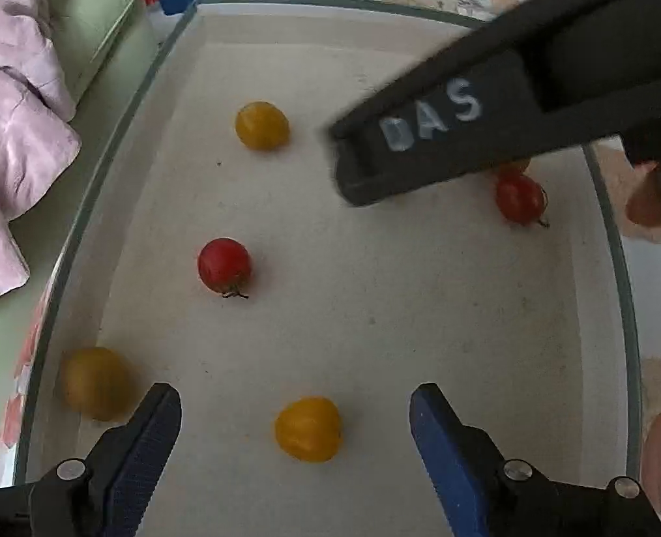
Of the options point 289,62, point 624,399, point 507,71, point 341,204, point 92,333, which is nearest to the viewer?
point 507,71

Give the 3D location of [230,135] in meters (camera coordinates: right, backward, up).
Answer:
(-0.048, -0.185, 0.065)

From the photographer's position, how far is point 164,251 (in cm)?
15.8

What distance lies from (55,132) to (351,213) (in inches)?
15.09

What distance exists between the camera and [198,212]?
0.545ft

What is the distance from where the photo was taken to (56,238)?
0.528 metres

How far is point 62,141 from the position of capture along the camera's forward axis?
0.361m

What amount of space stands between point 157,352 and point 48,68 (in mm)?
405

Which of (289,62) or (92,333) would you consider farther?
(289,62)

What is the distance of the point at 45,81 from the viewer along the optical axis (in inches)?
13.26

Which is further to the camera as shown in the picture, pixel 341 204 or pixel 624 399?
pixel 341 204

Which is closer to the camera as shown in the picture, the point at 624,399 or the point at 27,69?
the point at 624,399

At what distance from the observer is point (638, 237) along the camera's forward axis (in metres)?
0.175

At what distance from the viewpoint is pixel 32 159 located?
13.77 inches

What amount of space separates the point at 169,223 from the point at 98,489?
0.122 meters

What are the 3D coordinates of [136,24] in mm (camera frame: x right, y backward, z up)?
(-358, -603, 476)

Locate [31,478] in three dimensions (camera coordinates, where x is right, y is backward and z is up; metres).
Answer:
(-0.099, -0.093, -0.071)

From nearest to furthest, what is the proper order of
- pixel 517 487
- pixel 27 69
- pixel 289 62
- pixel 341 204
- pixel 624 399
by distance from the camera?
pixel 517 487
pixel 624 399
pixel 341 204
pixel 289 62
pixel 27 69

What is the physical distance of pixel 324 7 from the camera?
0.195 metres

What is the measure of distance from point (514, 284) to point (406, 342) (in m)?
0.055

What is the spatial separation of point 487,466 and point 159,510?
11.3 centimetres

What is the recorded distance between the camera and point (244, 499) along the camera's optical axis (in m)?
0.121

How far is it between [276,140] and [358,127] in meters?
0.108
